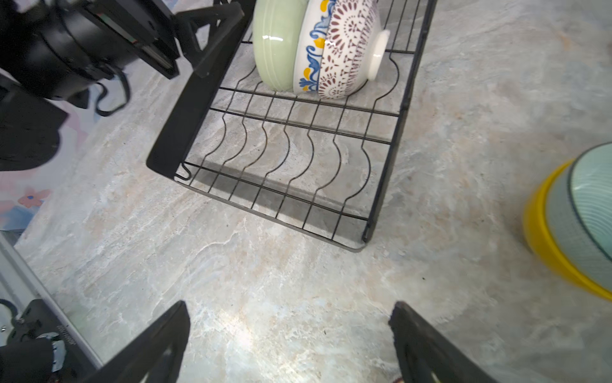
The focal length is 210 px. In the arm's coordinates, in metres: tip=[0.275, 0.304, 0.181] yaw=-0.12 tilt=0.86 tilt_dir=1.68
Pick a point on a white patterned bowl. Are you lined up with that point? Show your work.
White patterned bowl: at (355, 39)
Spot straight below the gripper: (330, 292)
Error right in the image ≈ 0.048 m
Error up in the image ≈ 0.233 m
Image right, in the arm's axes = (cos(yaw), sin(yaw)) = (cos(-0.12), sin(-0.12)) = (0.993, -0.120)
Image up, in the arm's axes = (-sin(yaw), cos(yaw)) = (0.120, 0.993)
Move = error right * image right + error up * image up = 0.048 * (0.993, -0.120) + 0.233 * (0.120, 0.993) = (0.076, 0.226) m
New position = tip + move = (0.275, 0.304) + (0.076, 0.226) = (0.351, 0.530) m
Distance to move = sqrt(0.076^2 + 0.226^2) = 0.238 m
Lined up (within 0.02 m)? 0.238 >= 0.02, so no
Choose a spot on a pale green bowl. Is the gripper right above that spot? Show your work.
Pale green bowl: at (279, 15)
Spot straight below the gripper: (330, 292)
Error right in the image ≈ -0.031 m
Error up in the image ≈ 0.267 m
Image right, in the arm's axes = (cos(yaw), sin(yaw)) = (cos(-0.12), sin(-0.12)) = (0.993, -0.120)
Image up, in the arm's axes = (-sin(yaw), cos(yaw)) = (0.120, 0.993)
Move = error right * image right + error up * image up = -0.031 * (0.993, -0.120) + 0.267 * (0.120, 0.993) = (0.001, 0.269) m
New position = tip + move = (0.275, 0.304) + (0.001, 0.269) = (0.276, 0.573) m
Distance to move = sqrt(0.001^2 + 0.269^2) = 0.269 m
Lined up (within 0.02 m)? 0.269 >= 0.02, so no
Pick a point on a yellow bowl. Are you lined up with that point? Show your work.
Yellow bowl: at (538, 237)
Spot straight below the gripper: (330, 292)
Error right in the image ≈ 0.178 m
Error up in the image ≈ 0.046 m
Image right, in the arm's axes = (cos(yaw), sin(yaw)) = (cos(-0.12), sin(-0.12)) = (0.993, -0.120)
Image up, in the arm's axes = (-sin(yaw), cos(yaw)) = (0.120, 0.993)
Move = error right * image right + error up * image up = 0.178 * (0.993, -0.120) + 0.046 * (0.120, 0.993) = (0.182, 0.024) m
New position = tip + move = (0.275, 0.304) + (0.182, 0.024) = (0.457, 0.328) m
Distance to move = sqrt(0.182^2 + 0.024^2) = 0.184 m
Lined up (within 0.02 m)? 0.184 >= 0.02, so no
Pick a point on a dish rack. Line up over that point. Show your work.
Dish rack: at (292, 157)
Spot straight below the gripper: (330, 292)
Error right in the image ≈ -0.045 m
Error up in the image ≈ 0.164 m
Image right, in the arm's axes = (cos(yaw), sin(yaw)) = (cos(-0.12), sin(-0.12)) = (0.993, -0.120)
Image up, in the arm's axes = (-sin(yaw), cos(yaw)) = (0.120, 0.993)
Move = error right * image right + error up * image up = -0.045 * (0.993, -0.120) + 0.164 * (0.120, 0.993) = (-0.025, 0.168) m
New position = tip + move = (0.275, 0.304) + (-0.025, 0.168) = (0.250, 0.472) m
Distance to move = sqrt((-0.025)^2 + 0.168^2) = 0.170 m
Lined up before the move (within 0.02 m)? 0.170 >= 0.02, so no
